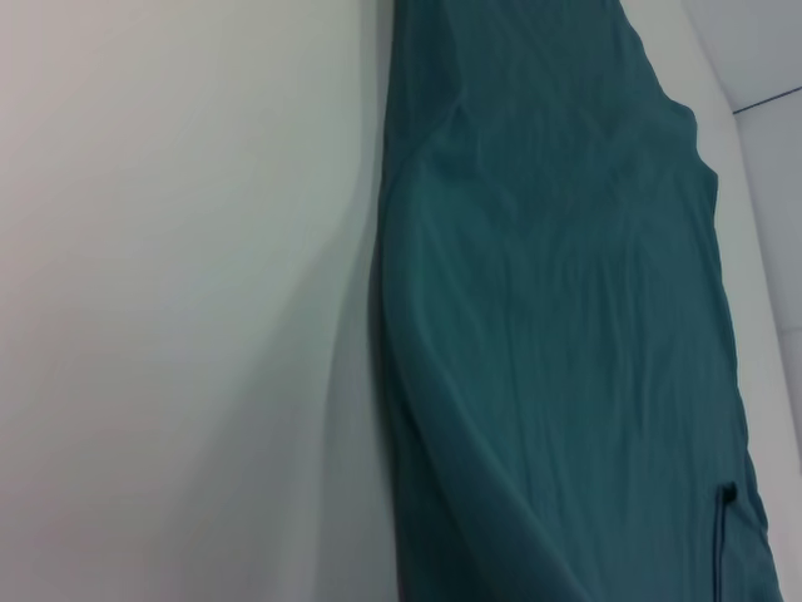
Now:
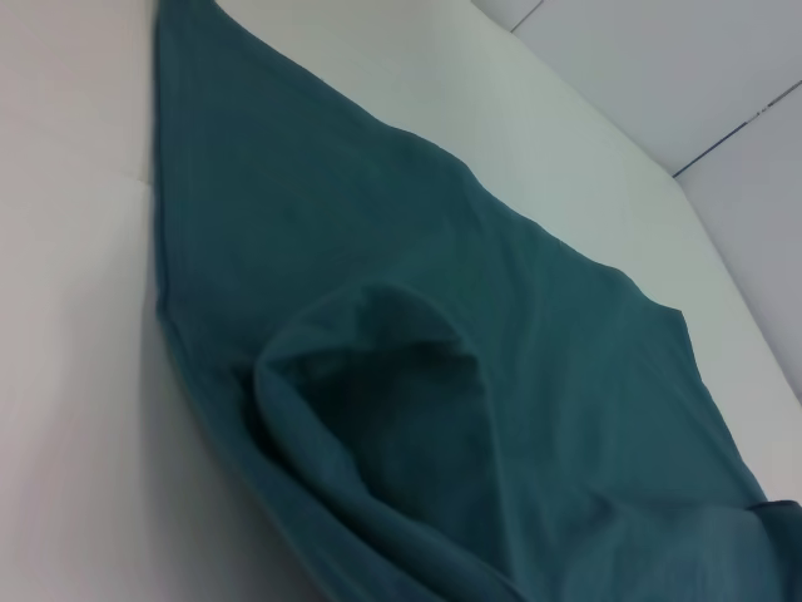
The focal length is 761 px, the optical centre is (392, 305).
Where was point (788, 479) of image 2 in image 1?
[758, 381]
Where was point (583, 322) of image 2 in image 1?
[654, 180]
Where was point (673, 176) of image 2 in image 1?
[733, 112]
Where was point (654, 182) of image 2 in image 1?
[718, 109]
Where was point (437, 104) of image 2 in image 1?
out of view
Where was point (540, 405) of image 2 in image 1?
[619, 218]
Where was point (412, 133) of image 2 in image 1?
out of view
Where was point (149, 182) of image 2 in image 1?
out of view
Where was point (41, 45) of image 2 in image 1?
out of view
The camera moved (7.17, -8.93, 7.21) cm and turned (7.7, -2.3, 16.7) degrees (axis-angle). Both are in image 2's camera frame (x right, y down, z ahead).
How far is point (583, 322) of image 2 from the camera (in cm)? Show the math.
In image 1: (654, 180)
Lens distortion: small
Corrected for the turn = (654, 180) rotated by (-7.7, 2.3, -16.7) degrees = (651, 207)
Disparity in y = 207 − 322 = -115 px
Pixels from centre = 207 − 305 = -98 px
Depth = (focal length × move down − pixels from centre × move ahead) / disparity = (761 × (-8.93) − (-98) × 7.21) / (-115) = (-6795.73 − (-706.58)) / (-115) = -6089.15 / (-115) = 52.9 cm
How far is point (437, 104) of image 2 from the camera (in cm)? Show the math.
In image 1: out of view, so can't triangulate
Estimated depth ≈ 59.4 cm
